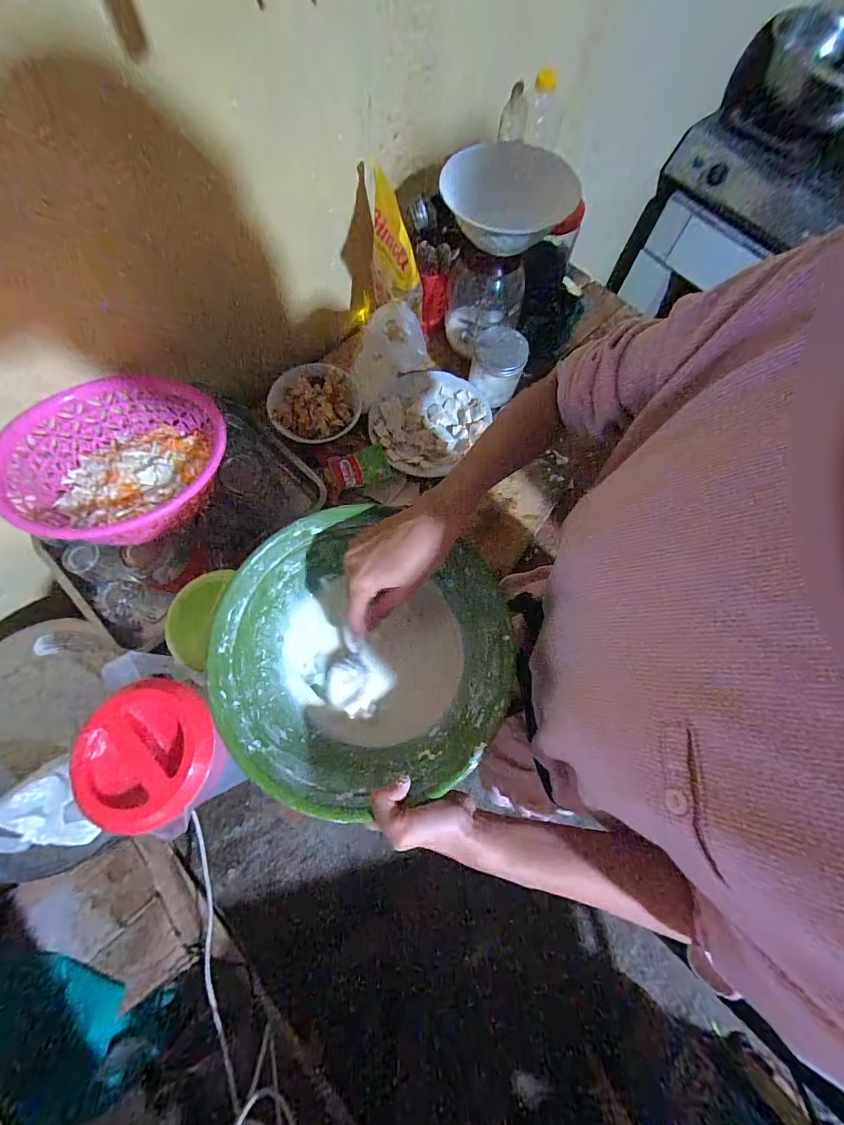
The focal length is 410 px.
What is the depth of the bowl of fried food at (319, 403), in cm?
70.2
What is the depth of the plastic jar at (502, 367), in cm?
74.2
